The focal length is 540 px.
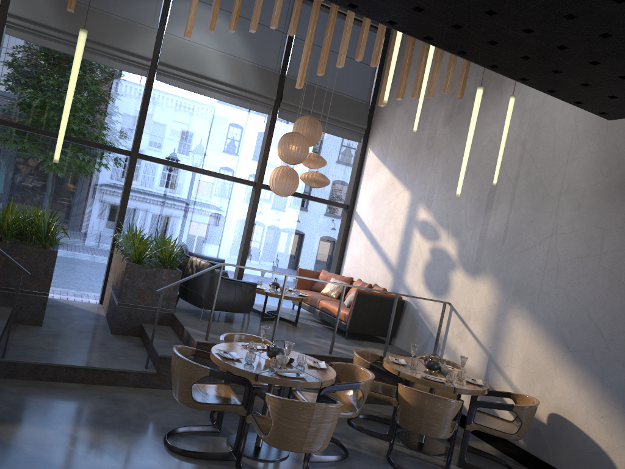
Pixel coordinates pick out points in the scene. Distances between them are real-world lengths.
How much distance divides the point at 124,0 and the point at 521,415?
768 cm

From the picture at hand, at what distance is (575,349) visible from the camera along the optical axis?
17.5ft

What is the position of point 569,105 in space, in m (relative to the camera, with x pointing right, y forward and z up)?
(2.84, 5.99, 1.43)

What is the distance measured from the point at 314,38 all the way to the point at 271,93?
4.28 feet

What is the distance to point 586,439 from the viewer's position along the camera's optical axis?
5.07 metres

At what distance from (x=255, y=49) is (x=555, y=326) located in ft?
20.6

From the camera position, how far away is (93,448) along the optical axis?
4.00m

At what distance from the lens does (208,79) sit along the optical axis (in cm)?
869

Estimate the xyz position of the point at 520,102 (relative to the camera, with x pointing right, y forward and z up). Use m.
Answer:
(2.56, 6.67, 1.62)

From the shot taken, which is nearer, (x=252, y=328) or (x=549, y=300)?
(x=549, y=300)

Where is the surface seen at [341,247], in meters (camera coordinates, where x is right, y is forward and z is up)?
(0.53, 9.94, -0.23)

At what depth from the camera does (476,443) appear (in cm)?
603

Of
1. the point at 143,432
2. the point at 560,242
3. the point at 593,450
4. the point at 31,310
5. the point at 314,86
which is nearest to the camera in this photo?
the point at 143,432

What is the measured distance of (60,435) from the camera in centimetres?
410

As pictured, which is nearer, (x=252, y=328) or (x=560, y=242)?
(x=560, y=242)

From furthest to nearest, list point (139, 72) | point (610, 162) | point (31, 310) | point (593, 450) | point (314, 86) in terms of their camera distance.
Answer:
1. point (314, 86)
2. point (139, 72)
3. point (31, 310)
4. point (610, 162)
5. point (593, 450)

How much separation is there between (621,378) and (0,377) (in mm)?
5648

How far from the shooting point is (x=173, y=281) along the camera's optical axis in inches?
272

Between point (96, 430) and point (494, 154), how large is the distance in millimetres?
5451

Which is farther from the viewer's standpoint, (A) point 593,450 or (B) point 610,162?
(B) point 610,162

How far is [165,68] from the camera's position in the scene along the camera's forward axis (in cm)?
839

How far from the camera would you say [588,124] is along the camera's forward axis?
5723 mm

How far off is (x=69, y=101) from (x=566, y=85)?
12.4 ft
